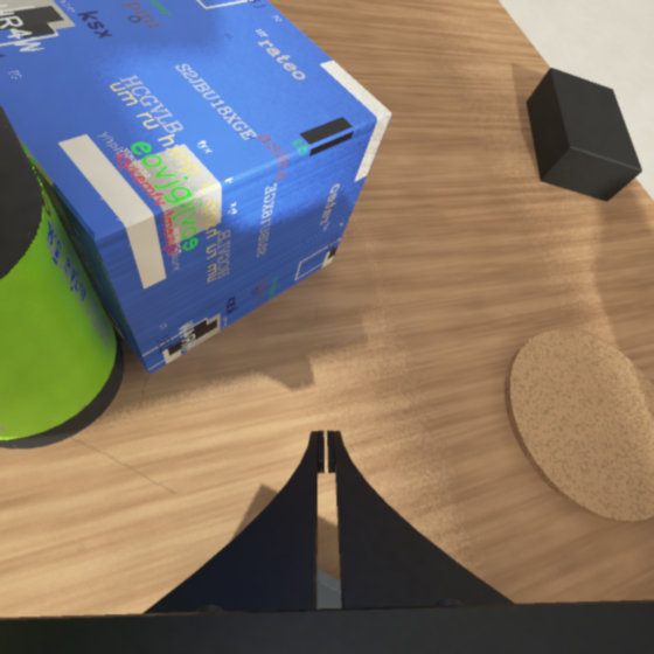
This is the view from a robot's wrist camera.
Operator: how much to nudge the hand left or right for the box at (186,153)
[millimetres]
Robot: left 34 millimeters
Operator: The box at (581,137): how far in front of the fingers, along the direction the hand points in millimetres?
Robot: around 143 millimeters
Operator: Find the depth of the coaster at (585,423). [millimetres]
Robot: around 181 millimeters
